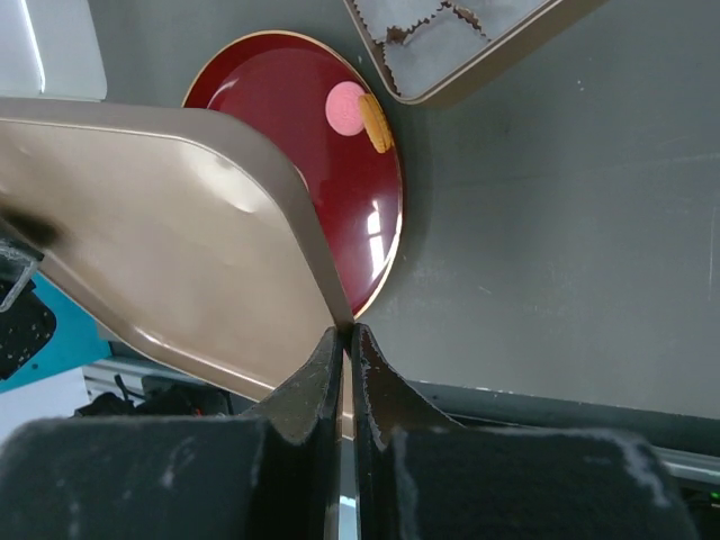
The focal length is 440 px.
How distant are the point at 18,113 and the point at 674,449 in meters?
0.44

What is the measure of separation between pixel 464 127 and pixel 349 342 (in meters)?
0.27

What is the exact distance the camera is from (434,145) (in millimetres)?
366

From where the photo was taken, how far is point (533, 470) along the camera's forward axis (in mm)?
31

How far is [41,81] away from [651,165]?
2.116ft

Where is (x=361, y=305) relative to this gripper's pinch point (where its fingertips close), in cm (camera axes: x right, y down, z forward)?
(0.5, 1.0, 27.3)

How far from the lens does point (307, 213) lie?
0.405 ft

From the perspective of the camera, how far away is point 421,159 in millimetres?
375

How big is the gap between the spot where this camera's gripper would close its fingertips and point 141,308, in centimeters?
15.0

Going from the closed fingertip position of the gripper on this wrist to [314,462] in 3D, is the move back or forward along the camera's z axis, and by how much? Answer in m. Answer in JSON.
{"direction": "back", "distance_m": 0.104}

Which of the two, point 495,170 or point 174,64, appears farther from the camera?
point 174,64

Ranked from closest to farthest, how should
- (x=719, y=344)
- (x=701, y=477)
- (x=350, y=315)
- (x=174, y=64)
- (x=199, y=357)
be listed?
(x=350, y=315), (x=199, y=357), (x=719, y=344), (x=701, y=477), (x=174, y=64)

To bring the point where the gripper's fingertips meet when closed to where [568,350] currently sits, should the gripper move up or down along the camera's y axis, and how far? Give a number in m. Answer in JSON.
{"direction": "down", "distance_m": 0.040}

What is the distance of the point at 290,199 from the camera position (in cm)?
12.0

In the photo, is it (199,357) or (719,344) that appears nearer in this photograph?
(199,357)

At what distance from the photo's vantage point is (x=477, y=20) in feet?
1.01

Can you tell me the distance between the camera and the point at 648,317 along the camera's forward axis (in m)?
0.31

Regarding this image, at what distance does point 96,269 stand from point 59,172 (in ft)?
0.23

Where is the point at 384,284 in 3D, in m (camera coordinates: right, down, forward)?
(0.023, 0.010, 0.425)

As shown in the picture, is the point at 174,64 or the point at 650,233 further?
the point at 174,64

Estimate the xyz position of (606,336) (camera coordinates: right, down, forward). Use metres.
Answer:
(0.186, 0.048, 0.329)

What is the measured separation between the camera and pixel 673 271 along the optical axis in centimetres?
29.8

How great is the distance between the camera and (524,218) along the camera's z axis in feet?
1.12

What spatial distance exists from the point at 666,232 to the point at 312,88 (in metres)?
0.31

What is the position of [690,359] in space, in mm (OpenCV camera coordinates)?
(231, 60, 304)

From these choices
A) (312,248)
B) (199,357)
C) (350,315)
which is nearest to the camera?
(312,248)

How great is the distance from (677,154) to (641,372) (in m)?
0.16
